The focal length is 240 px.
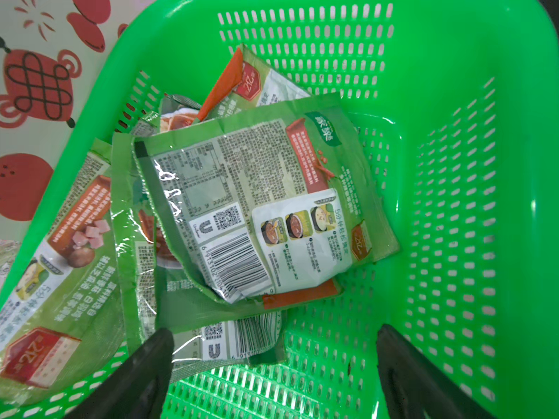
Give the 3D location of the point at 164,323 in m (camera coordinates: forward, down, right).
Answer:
(0.133, 0.061, -0.066)

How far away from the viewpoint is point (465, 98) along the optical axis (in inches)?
5.72

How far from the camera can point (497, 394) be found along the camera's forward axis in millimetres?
96

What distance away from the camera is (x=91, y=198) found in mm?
137

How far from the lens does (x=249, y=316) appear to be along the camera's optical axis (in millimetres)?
153

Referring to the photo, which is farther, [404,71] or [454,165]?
[404,71]

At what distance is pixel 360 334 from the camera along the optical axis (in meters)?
0.178

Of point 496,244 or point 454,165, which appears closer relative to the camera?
point 496,244

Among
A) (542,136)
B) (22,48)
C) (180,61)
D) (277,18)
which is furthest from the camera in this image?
(180,61)

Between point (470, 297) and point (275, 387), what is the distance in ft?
0.471

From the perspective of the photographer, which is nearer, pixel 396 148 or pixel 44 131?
pixel 44 131

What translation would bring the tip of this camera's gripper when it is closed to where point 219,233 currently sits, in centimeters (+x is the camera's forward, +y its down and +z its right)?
(5.0, -3.5, -3.5)

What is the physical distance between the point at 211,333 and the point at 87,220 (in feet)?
0.320

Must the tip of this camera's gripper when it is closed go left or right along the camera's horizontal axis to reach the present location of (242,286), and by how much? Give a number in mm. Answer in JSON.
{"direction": "left", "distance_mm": 19}

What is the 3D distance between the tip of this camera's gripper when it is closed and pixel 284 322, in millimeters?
94

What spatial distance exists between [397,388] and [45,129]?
0.226m

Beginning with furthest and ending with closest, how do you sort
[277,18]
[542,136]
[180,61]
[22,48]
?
1. [180,61]
2. [277,18]
3. [22,48]
4. [542,136]

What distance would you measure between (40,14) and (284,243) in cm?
19.7

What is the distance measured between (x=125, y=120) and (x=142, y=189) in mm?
69

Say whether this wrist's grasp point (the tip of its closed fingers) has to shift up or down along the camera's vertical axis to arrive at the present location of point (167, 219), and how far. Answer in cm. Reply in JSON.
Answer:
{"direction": "up", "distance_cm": 4.4}

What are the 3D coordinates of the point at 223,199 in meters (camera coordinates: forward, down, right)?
(0.142, -0.006, -0.035)

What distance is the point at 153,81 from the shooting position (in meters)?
0.191

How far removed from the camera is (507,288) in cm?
9.9

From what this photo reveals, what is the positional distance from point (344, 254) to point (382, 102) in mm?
131

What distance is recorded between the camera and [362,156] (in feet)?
0.620

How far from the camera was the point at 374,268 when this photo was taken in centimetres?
18.7

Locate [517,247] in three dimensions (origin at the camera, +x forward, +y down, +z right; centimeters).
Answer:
(10.0, 1.4, 9.7)
